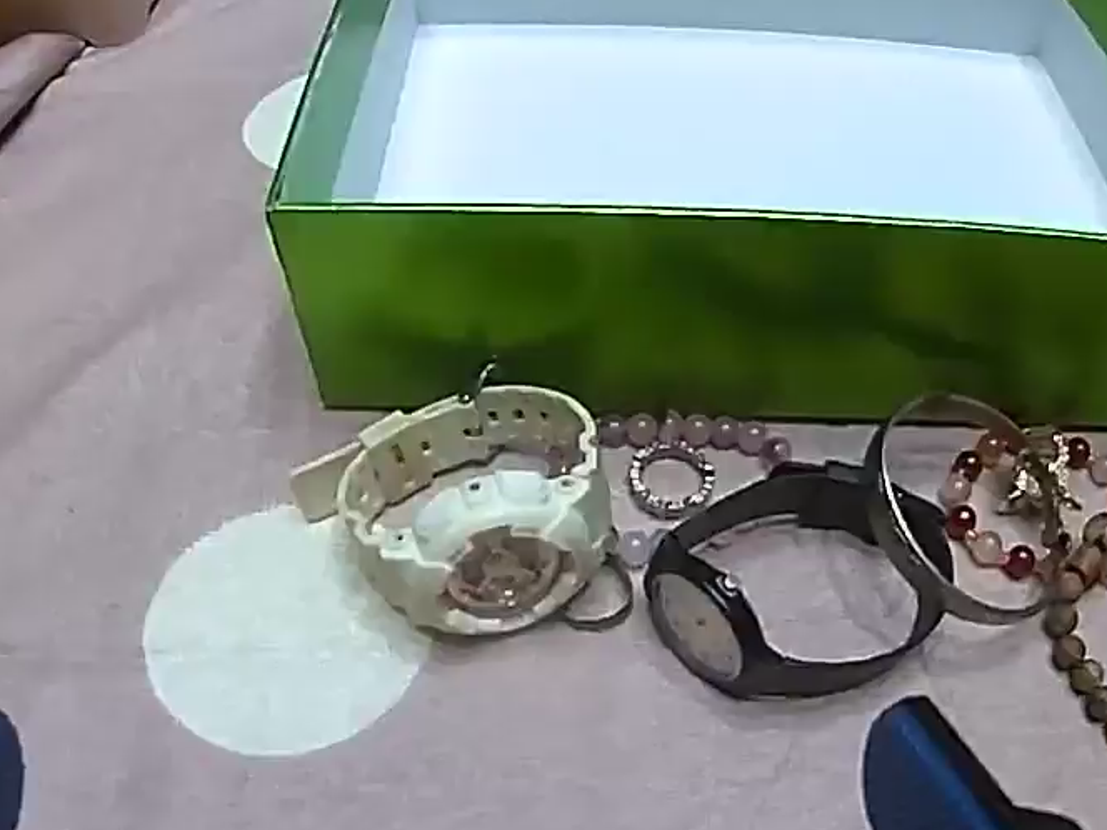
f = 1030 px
The direct distance between the green box located at (554,59) and the black watch located at (692,600) works out to 0.25 metres.
In reality, the cream watch located at (470,547) is 0.06 metres wide.
